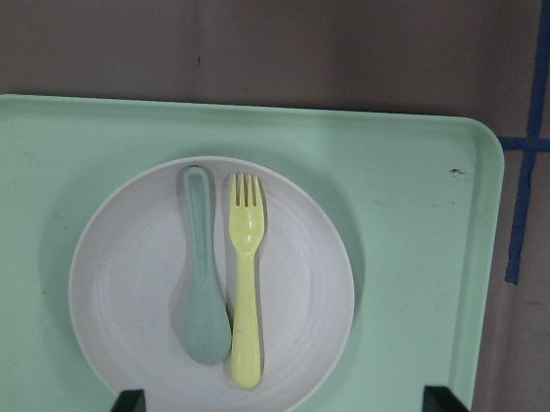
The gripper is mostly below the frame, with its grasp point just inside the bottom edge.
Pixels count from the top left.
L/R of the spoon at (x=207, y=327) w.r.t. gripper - Left
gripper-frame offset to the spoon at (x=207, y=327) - Left: 0.042 m, down: 0.032 m, forward: 0.180 m
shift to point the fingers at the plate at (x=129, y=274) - Left: 0.100 m, up: 0.009 m
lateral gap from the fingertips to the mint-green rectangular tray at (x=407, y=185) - Right: 0.105 m
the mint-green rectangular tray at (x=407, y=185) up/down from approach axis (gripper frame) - Up: 0.074 m
